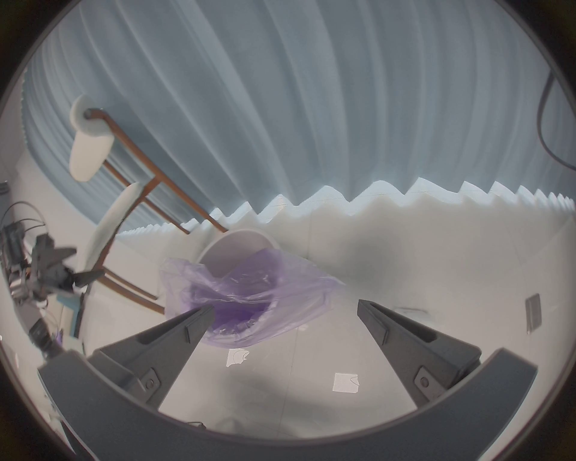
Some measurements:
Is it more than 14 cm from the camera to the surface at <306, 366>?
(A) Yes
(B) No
A
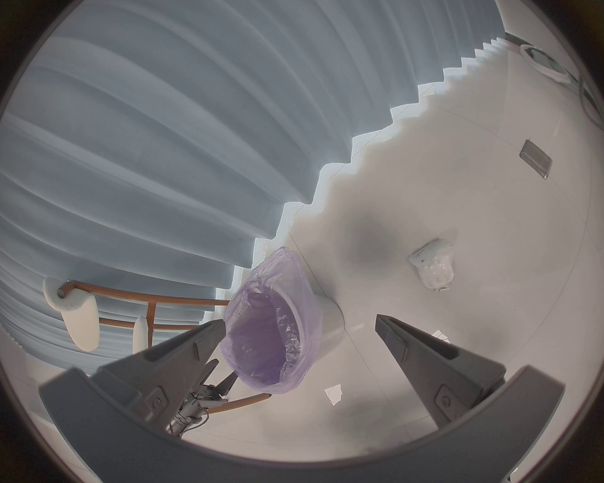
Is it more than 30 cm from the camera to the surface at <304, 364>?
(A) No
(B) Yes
A
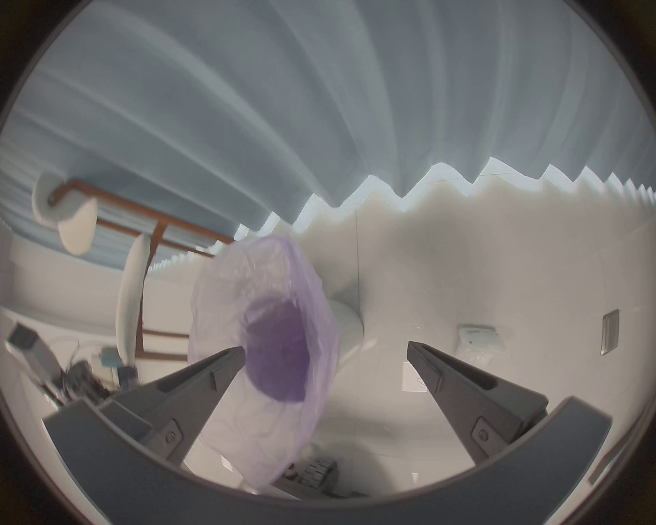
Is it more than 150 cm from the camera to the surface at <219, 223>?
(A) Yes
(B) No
B
